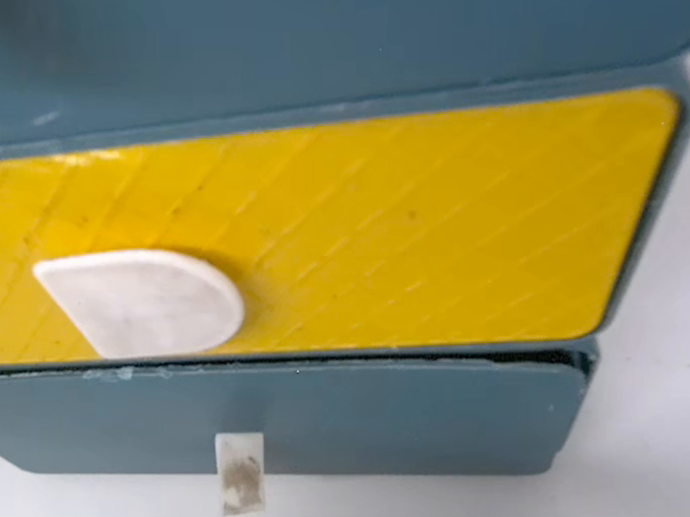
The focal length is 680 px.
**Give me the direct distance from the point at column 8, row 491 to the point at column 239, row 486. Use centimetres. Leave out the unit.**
11.2

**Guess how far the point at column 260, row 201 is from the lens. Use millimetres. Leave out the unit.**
118

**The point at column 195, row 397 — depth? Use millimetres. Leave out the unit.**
176

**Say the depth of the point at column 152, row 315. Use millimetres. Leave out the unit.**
133

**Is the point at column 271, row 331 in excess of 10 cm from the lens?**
yes

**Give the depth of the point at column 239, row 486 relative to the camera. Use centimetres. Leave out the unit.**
18.3

